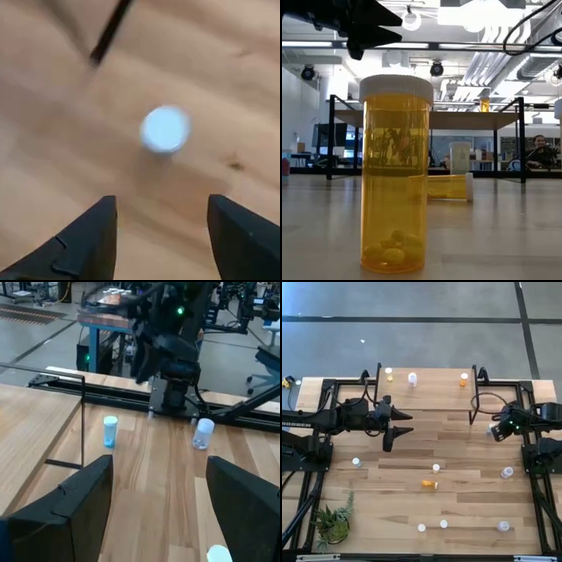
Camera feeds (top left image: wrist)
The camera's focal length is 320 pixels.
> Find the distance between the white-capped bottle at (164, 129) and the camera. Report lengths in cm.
That's 18.9 cm.
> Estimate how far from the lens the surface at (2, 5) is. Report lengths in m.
Somewhere near 0.276 m.
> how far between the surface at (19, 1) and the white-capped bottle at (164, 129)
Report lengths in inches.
Straight line: 7.2 in.
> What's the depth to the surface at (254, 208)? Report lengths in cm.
Roughly 24.2 cm.
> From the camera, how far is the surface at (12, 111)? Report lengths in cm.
About 26.3 cm from the camera.
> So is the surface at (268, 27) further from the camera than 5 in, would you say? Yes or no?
Yes
